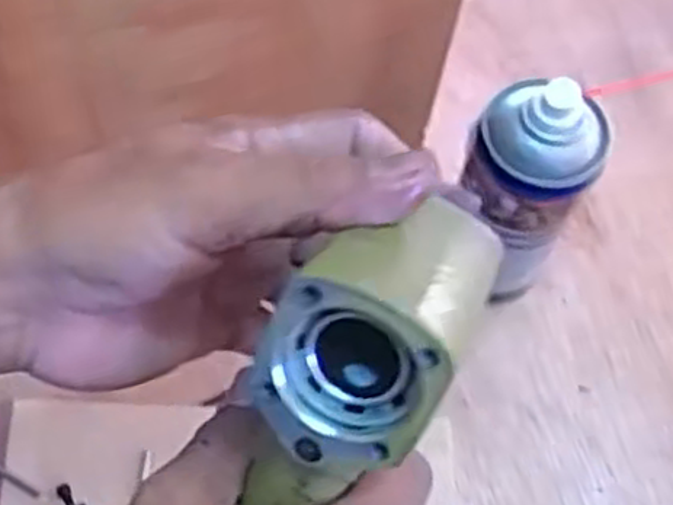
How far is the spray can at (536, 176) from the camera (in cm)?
54.0
